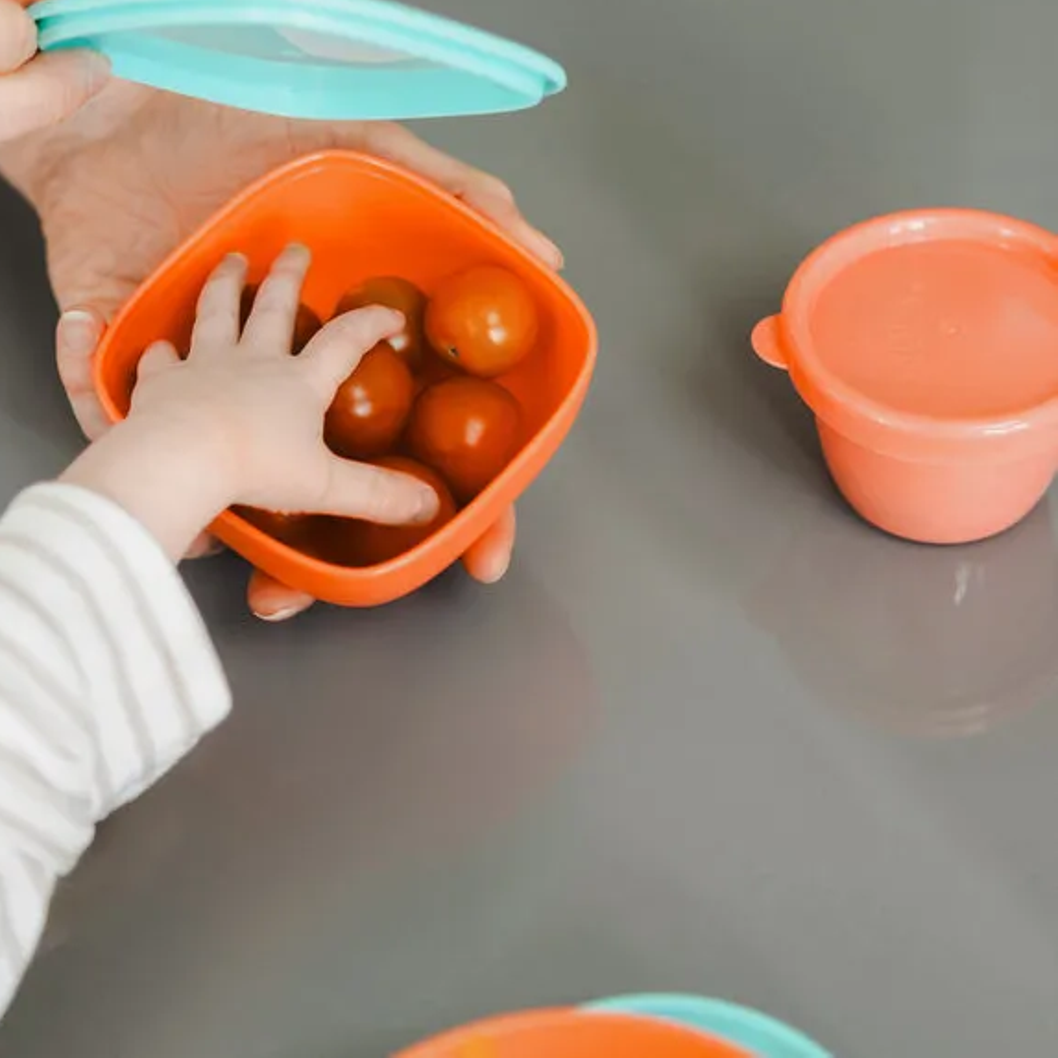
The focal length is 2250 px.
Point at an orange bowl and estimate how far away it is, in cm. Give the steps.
Pixel: (346, 255)
Edges: (220, 211), (538, 473)
Size in pixels = √((538 − 220)² + (473 − 211)²) = 412 px
True size ≈ 10.1 cm
Distance = focal length × true size ÷ size in pixels = 2250 × 10.1 ÷ 412 = 55.2 cm
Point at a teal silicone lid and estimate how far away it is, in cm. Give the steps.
Pixel: (300, 48)
Edges: (34, 15), (565, 82)
Size in pixels = √((565 − 34)² + (82 − 15)²) = 535 px
True size ≈ 11.4 cm
Distance = focal length × true size ÷ size in pixels = 2250 × 11.4 ÷ 535 = 47.9 cm
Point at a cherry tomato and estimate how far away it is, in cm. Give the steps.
Pixel: (466, 432)
Edges: (460, 501), (469, 379)
Size in pixels = √((469 − 460)² + (501 − 379)²) = 122 px
True size ≈ 2.9 cm
Distance = focal length × true size ÷ size in pixels = 2250 × 2.9 ÷ 122 = 53.5 cm
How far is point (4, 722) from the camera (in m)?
0.457
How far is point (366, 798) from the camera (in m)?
0.503
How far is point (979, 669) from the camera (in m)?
0.515
